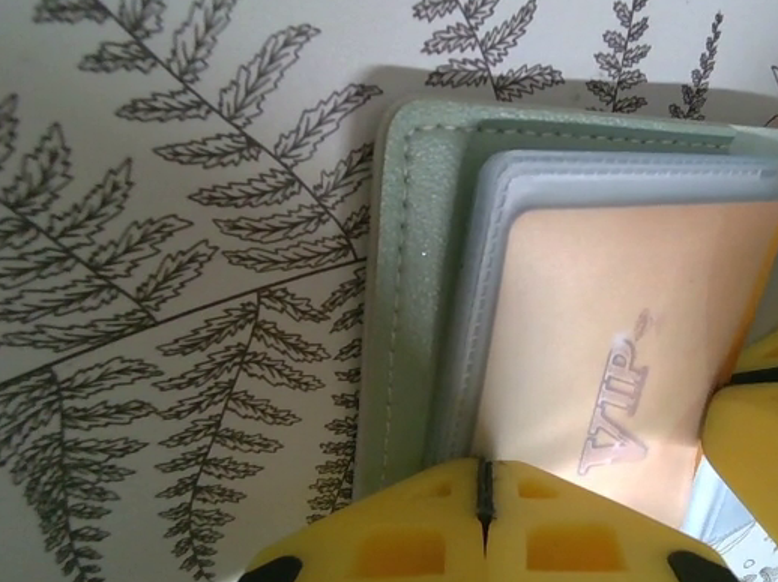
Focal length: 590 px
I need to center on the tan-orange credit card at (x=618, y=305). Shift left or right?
right
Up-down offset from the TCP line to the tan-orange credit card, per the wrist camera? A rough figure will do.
up by 1 in
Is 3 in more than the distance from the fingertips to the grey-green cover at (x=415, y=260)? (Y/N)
Y
